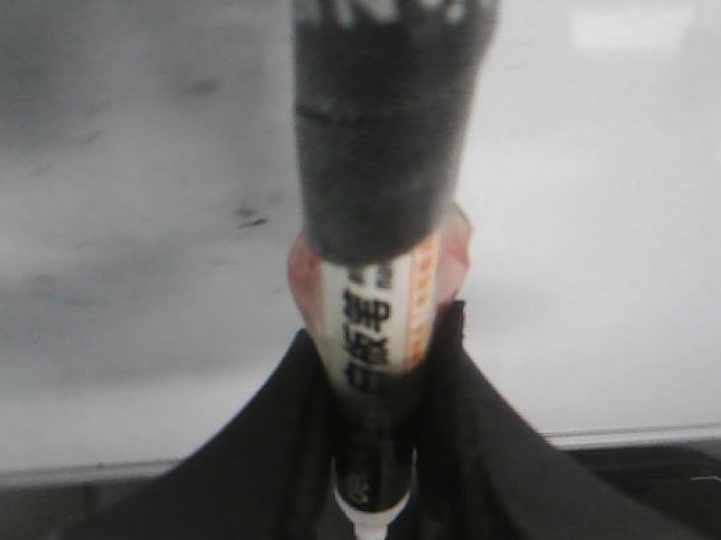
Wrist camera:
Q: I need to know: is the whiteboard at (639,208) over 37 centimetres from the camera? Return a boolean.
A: false
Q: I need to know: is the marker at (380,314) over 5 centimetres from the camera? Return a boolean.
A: true
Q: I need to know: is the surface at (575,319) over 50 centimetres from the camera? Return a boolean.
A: false
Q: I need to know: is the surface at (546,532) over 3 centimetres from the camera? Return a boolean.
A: true
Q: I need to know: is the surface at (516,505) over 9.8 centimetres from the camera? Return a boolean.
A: false
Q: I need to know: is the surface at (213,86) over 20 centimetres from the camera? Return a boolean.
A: false
